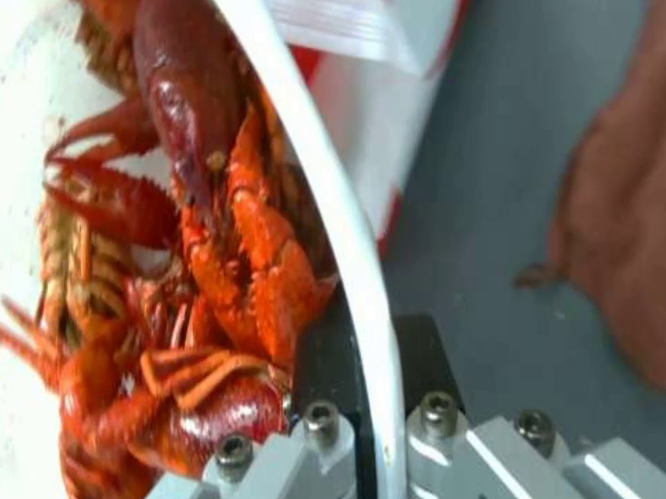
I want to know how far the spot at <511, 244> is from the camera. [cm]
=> roughly 39.8cm
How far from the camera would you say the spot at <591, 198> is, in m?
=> roughly 0.327m
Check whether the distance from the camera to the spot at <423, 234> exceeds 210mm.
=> yes
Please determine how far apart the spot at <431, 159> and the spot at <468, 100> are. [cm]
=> roughly 5.6cm
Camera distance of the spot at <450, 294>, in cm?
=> roughly 45.1cm
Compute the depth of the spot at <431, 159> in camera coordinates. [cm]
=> roughly 44.8cm
